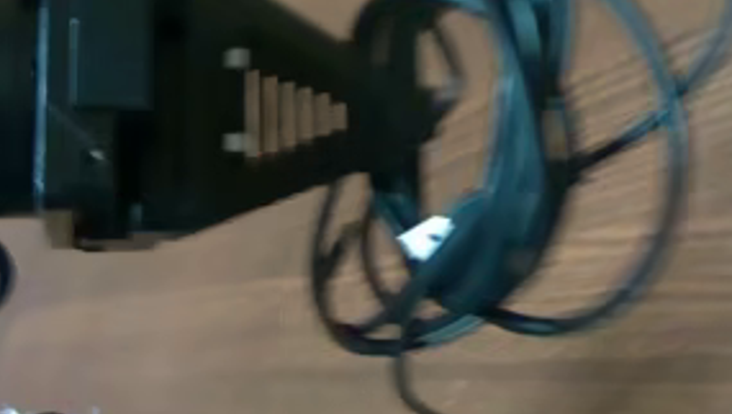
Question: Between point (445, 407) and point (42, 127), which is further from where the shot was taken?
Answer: Point (445, 407).

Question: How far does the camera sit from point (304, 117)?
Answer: Roughly 22.6 cm.

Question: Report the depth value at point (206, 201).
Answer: Roughly 20.4 cm.

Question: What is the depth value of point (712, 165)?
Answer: Roughly 40.4 cm.

